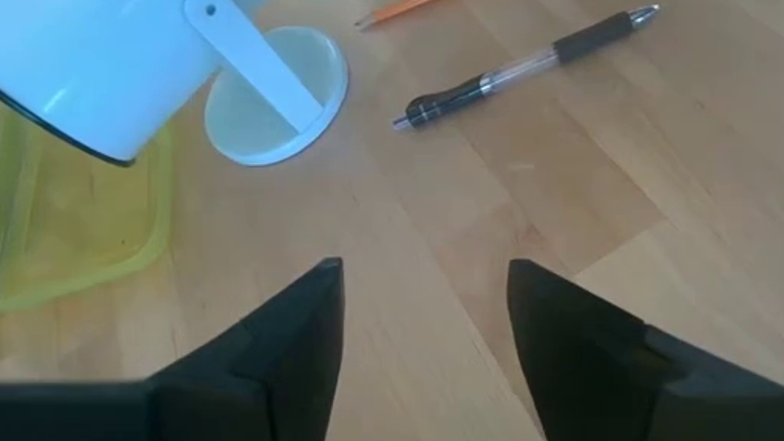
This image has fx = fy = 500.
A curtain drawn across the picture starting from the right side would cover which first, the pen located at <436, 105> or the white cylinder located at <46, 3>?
the pen
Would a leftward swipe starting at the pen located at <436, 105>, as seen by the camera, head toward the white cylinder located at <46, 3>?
yes
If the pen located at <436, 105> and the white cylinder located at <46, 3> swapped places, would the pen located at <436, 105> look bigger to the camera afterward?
yes
